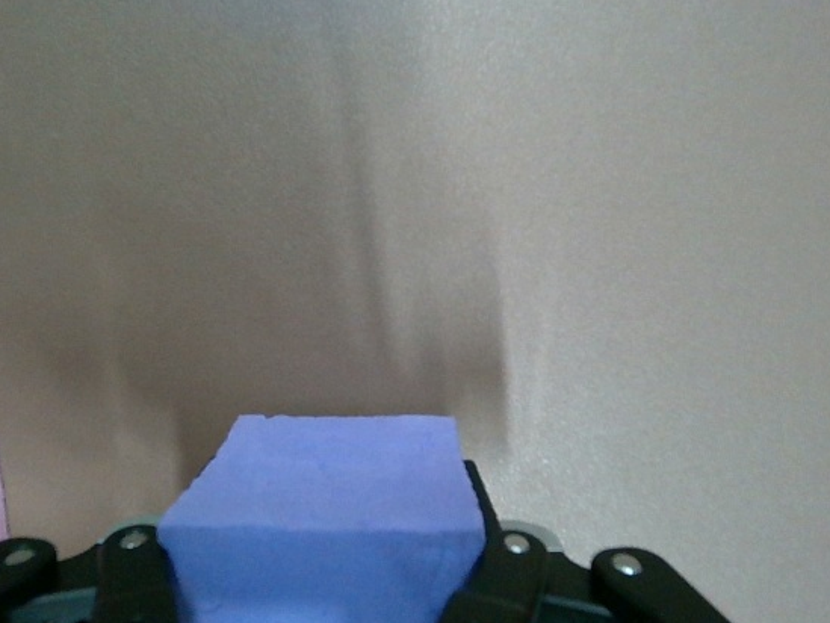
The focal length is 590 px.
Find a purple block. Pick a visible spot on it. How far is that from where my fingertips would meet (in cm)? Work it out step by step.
Where the fingertips would meet: at (342, 506), depth ≈ 16.4 cm
Purple block: at (322, 528), depth ≈ 10.6 cm
Ahead = object depth − fingertip depth = 10.6 − 16.4 = -5.8 cm
Right of the fingertips ≈ 0.0 cm
Down from the fingertips ≈ -1.8 cm
Total distance = √(ahead² + right² + down²) = √((-5.8)² + 0.0² + (-1.8)²) = 6.1 cm
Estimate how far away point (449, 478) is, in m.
0.127
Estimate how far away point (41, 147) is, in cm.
16.2
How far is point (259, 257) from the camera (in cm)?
16.4
